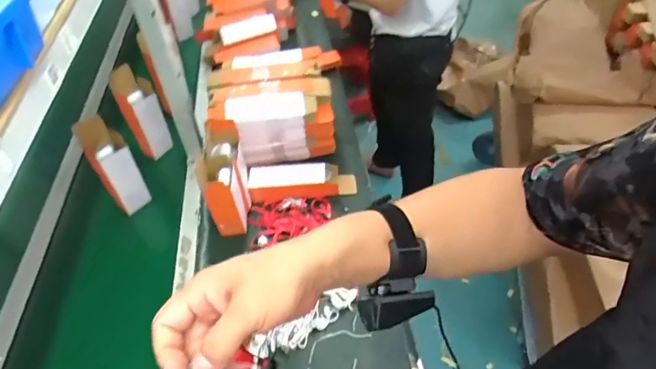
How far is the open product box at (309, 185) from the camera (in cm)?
102.5
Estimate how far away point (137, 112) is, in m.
1.094
